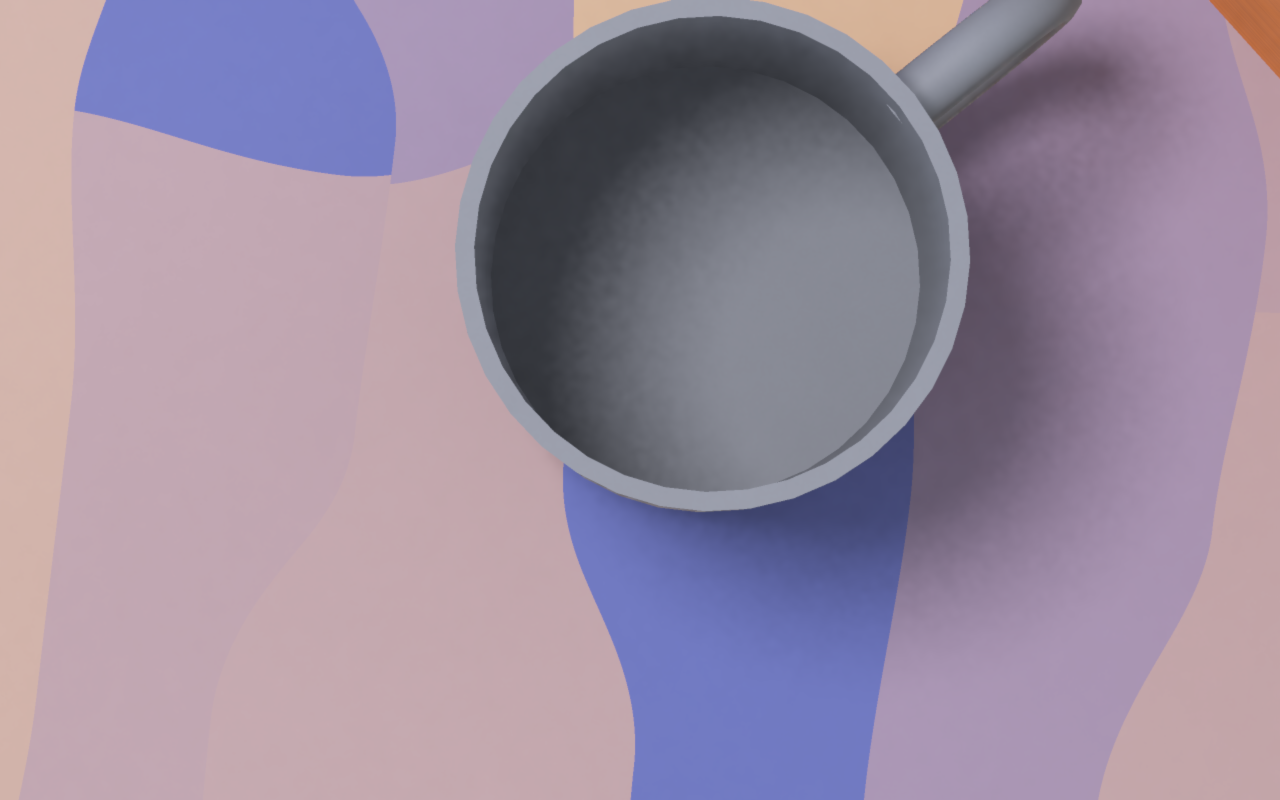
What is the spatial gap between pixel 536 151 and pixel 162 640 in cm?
10.7

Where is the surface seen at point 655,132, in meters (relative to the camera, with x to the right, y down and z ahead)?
(0.003, -0.046, 0.729)

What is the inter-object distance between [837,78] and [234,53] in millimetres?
114

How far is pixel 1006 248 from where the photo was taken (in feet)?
2.402

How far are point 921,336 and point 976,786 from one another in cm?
8.5

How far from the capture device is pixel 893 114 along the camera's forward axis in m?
0.670

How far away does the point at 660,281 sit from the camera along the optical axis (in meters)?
0.728

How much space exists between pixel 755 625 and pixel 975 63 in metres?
0.118

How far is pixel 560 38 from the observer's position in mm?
733

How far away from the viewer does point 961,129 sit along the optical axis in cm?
73.3

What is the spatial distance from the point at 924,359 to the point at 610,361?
86 millimetres

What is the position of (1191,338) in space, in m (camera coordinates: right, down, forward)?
(0.096, -0.011, 0.732)

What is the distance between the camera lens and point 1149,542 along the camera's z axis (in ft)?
2.398

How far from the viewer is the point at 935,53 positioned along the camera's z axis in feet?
2.184

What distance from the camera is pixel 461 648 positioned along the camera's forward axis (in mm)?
730

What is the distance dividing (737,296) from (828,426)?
2.8 cm

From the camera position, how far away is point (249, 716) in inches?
28.74

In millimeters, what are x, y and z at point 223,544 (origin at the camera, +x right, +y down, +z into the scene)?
(-73, 25, 731)
